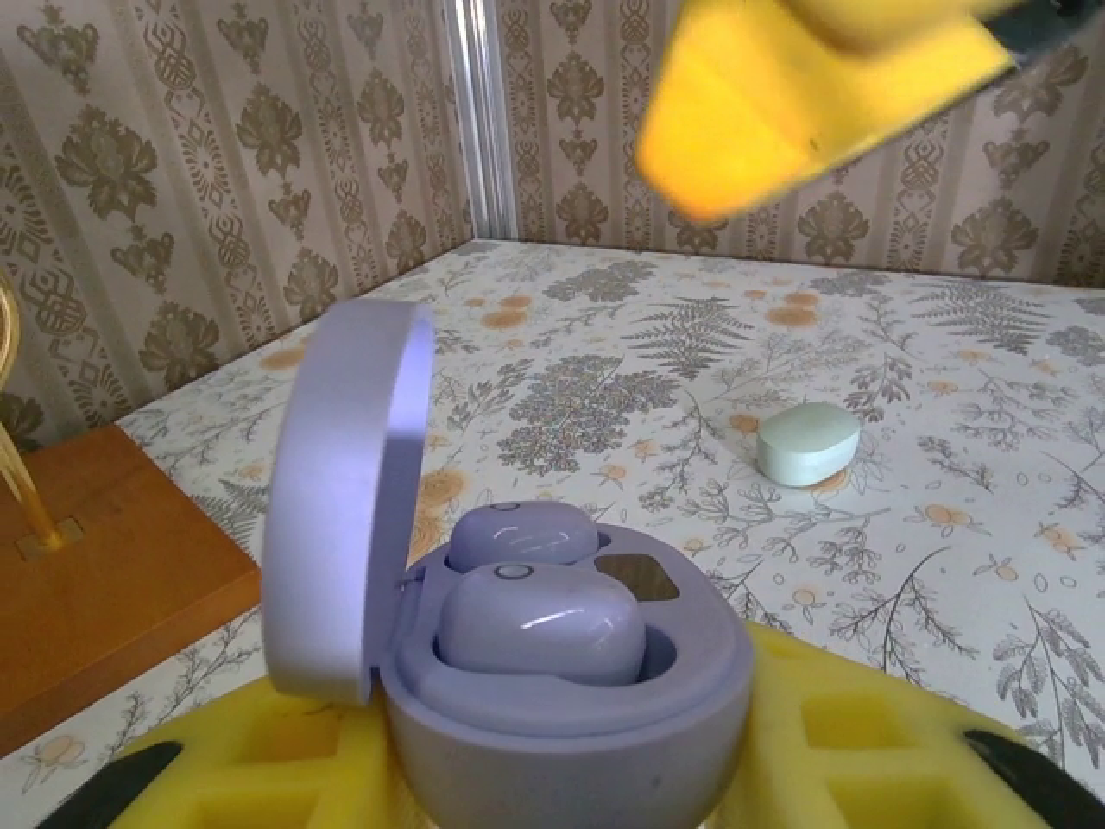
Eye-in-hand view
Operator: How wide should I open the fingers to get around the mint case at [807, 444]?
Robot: roughly 5.1cm
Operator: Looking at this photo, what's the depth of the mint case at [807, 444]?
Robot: Roughly 34.2cm.
